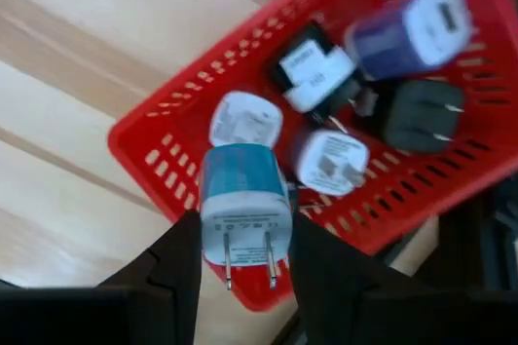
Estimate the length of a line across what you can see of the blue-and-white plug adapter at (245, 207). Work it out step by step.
Actual size ≈ 4.2 cm
Edges: (243, 145), (248, 265)
Apparent size = √((248 − 243)² + (265 − 145)²) = 120 px
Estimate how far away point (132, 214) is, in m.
0.202
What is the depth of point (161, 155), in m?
0.154
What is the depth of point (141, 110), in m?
0.126
